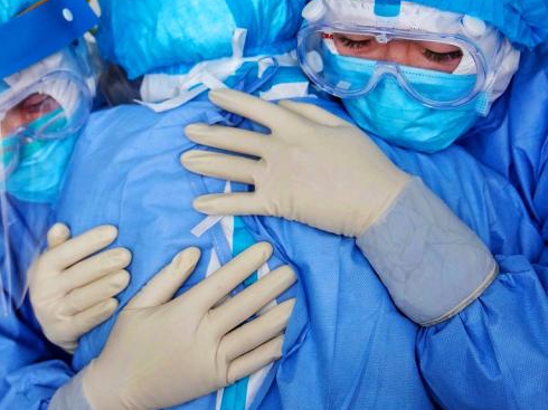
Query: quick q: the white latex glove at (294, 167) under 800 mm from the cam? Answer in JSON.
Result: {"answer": false}
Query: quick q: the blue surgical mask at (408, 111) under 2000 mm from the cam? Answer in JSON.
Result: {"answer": true}
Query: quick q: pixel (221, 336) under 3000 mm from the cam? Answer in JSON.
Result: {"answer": true}
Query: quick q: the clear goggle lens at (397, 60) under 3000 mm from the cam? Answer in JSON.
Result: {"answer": true}
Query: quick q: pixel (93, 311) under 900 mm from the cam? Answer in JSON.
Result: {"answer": false}
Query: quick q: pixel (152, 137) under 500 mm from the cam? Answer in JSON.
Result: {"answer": false}
